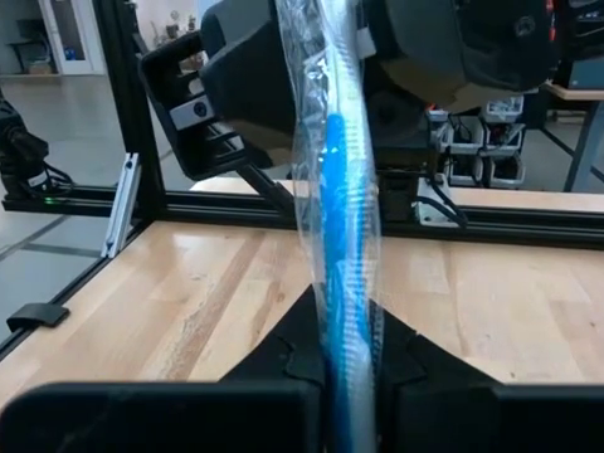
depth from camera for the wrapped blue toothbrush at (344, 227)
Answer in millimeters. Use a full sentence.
In camera coordinates, the wrapped blue toothbrush at (344, 227) has a depth of 76 mm.

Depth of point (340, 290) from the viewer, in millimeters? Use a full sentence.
Looking through the camera, point (340, 290) is about 73 mm away.

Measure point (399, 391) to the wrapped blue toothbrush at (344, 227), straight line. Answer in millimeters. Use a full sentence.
distance from point (399, 391) to the wrapped blue toothbrush at (344, 227) is roughly 30 mm

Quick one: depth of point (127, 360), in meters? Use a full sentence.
Point (127, 360) appears at a camera distance of 0.365 m.

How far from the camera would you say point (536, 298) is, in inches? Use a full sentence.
The estimated depth of point (536, 298) from the camera is 17.1 in.

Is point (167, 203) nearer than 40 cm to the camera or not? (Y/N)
N.

